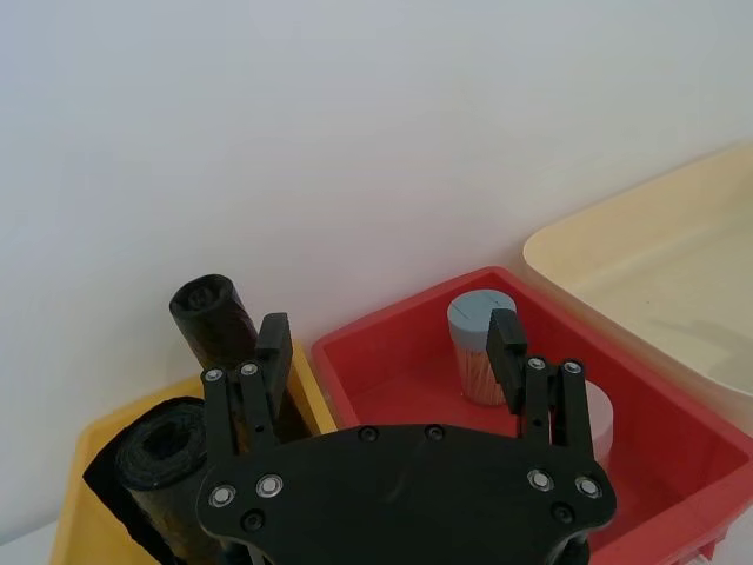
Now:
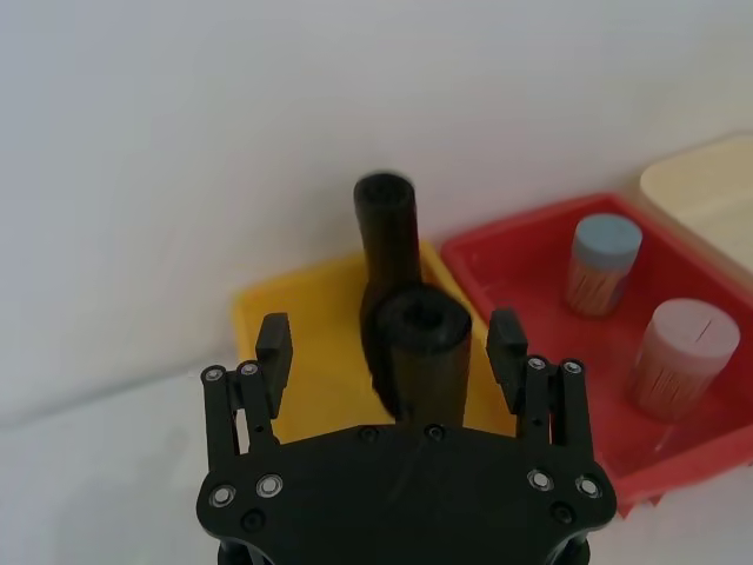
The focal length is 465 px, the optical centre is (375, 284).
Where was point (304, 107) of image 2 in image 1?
[102, 219]
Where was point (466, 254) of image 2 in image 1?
[340, 352]
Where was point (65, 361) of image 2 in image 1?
out of view
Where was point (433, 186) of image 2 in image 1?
[287, 284]
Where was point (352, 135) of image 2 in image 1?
[170, 242]
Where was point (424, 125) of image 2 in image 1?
[253, 222]
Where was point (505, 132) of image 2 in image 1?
[353, 219]
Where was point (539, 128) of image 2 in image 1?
[393, 211]
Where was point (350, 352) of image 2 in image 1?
hidden
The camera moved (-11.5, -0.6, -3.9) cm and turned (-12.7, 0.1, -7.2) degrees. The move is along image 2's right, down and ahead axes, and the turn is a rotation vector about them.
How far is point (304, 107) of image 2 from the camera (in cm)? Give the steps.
Same point in image 1: (102, 219)
Lens distortion: small
Without the rotation = (102, 219) rotated by (12.7, -0.1, 7.2) degrees = (100, 72)
Disparity in x = 100 - 304 = -204 px
Pixels from centre = 100 - 375 = -275 px
Depth = (focal length * move right - pixels from centre * move ahead) / disparity = (465 * (-11.5) - (-275) * (-3.9)) / (-204) = (-5347.5 - 1072.5) / (-204) = -6420 / (-204) = 31.5 cm
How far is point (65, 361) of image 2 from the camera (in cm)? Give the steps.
Same point in image 1: out of view, so can't triangulate
Estimated depth ~ 39.2 cm
